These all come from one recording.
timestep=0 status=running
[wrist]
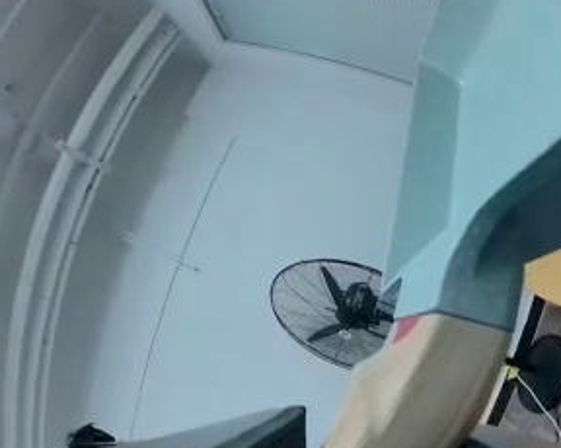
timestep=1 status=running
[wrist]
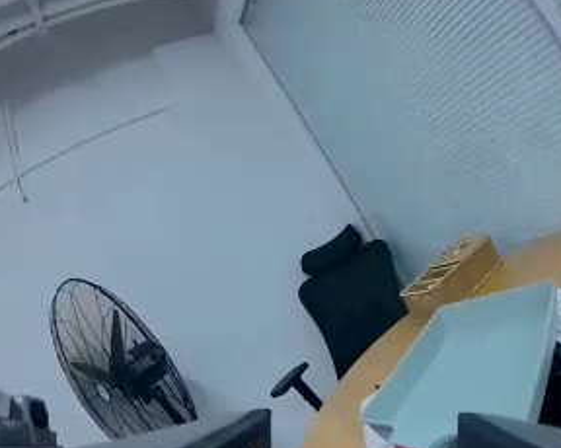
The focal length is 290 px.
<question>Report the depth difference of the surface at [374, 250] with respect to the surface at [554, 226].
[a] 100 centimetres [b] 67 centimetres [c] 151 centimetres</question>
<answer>b</answer>
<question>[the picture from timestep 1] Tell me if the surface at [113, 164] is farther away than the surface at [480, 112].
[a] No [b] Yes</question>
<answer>b</answer>
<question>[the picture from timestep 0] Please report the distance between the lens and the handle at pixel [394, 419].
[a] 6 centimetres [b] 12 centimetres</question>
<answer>a</answer>
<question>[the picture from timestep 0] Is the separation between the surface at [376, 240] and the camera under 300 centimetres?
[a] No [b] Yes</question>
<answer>b</answer>
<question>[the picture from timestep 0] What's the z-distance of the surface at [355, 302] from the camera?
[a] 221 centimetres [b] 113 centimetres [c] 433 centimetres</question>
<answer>b</answer>
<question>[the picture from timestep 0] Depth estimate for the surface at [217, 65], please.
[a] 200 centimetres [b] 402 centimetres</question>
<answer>a</answer>
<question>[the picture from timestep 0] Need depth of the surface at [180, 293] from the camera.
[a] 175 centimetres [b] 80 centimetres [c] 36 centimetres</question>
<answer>a</answer>
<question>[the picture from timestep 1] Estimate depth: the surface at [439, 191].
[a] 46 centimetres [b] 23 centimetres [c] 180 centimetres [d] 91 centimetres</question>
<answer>d</answer>
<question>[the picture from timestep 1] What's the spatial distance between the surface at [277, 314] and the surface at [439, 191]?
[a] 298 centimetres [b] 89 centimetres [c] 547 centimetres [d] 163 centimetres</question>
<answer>b</answer>
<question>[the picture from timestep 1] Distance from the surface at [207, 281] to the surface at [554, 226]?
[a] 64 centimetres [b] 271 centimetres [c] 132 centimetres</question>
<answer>c</answer>
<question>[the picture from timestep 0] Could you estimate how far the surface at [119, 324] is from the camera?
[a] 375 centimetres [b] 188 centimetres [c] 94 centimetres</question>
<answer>b</answer>
